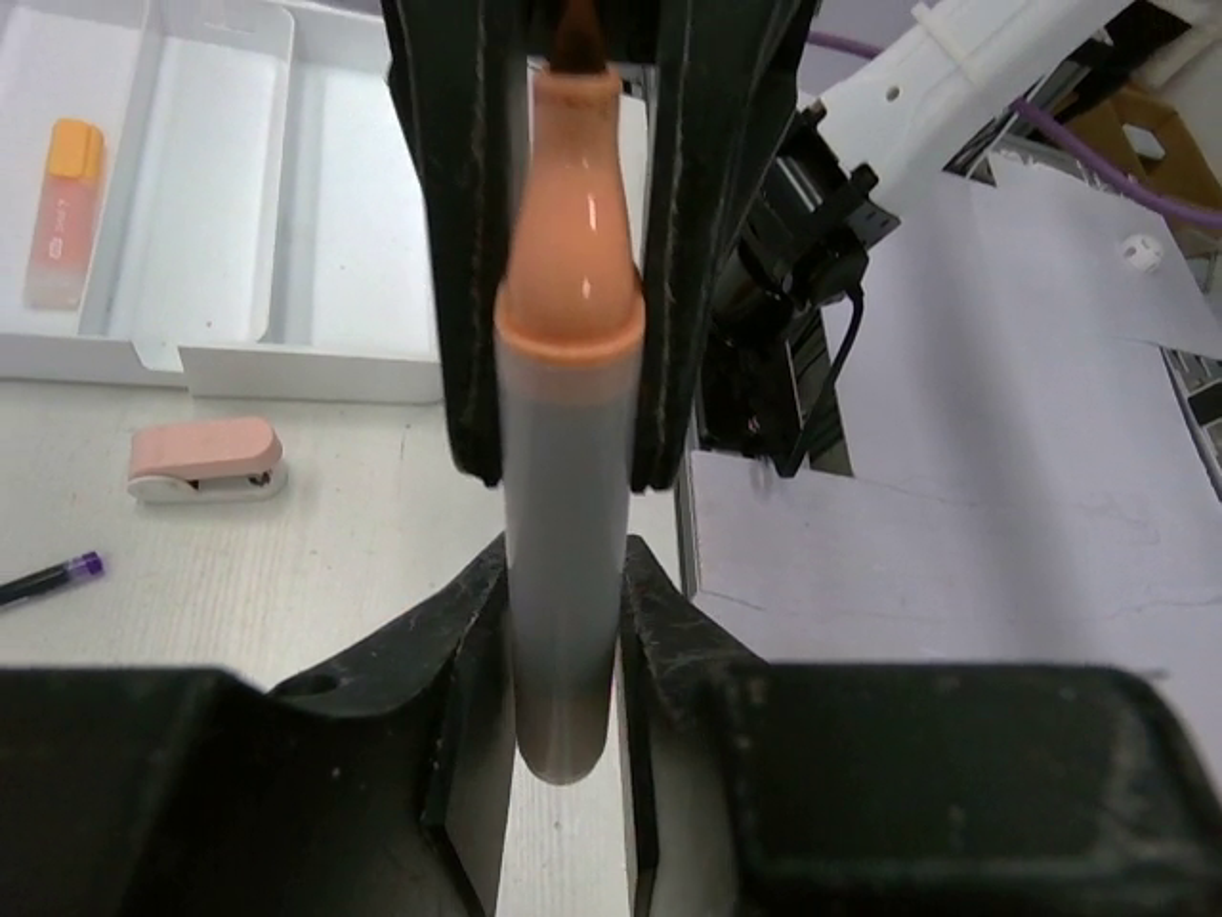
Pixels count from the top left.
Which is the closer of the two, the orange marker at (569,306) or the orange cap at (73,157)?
orange marker
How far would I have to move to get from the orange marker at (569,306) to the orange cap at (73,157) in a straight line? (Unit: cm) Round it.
45
